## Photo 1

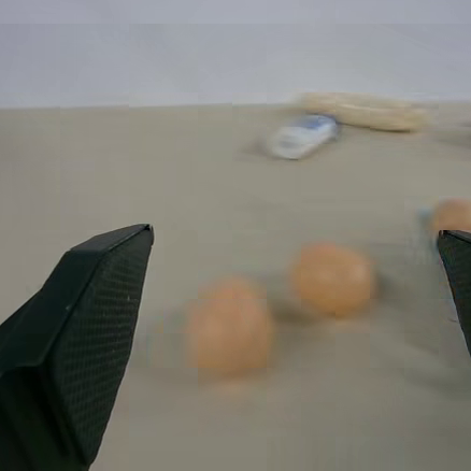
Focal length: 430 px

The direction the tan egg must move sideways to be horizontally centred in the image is left.
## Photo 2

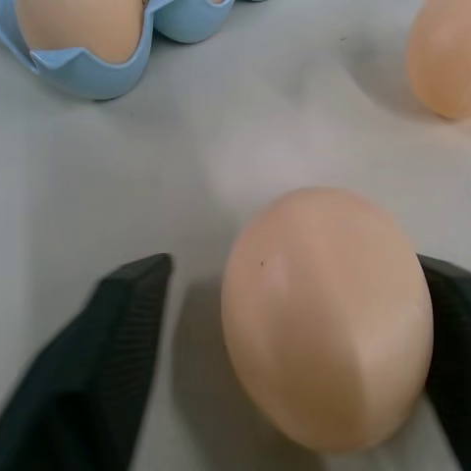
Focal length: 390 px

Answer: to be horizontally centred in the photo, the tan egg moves left.
